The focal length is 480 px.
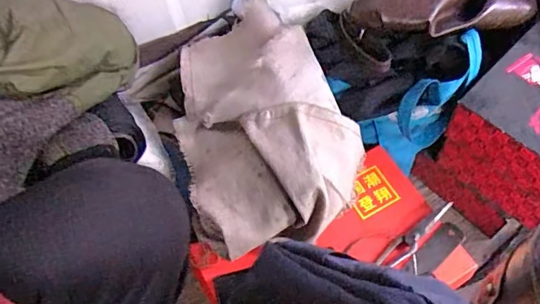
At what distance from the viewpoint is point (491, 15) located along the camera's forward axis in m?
0.590

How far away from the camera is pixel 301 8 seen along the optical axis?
67.6 centimetres

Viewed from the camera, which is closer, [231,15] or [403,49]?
[403,49]

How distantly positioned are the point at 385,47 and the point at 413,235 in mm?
241

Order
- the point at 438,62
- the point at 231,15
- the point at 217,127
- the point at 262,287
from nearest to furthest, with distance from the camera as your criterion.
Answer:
the point at 262,287 → the point at 438,62 → the point at 217,127 → the point at 231,15

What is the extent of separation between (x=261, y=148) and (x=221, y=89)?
0.373ft

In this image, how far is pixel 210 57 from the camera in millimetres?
691

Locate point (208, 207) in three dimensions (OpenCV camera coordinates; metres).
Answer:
(-0.075, 0.068, 0.592)

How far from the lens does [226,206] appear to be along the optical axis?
587 millimetres

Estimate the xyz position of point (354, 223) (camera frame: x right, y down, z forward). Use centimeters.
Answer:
(11.0, 9.2, 61.7)

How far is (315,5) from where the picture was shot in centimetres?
67.7

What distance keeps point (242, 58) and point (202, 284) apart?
301 millimetres

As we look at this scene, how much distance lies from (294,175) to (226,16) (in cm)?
29.2

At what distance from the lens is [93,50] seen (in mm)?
566

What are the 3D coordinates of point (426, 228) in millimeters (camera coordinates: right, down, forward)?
(197, 96, 599)

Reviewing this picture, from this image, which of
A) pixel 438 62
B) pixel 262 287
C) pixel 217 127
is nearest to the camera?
pixel 262 287

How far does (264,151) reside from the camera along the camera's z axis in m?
0.588

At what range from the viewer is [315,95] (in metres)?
0.603

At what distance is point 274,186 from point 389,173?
168 mm

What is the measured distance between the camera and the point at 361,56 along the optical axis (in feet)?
2.084

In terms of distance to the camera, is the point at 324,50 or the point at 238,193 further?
the point at 324,50

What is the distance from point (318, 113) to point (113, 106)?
25.3 cm
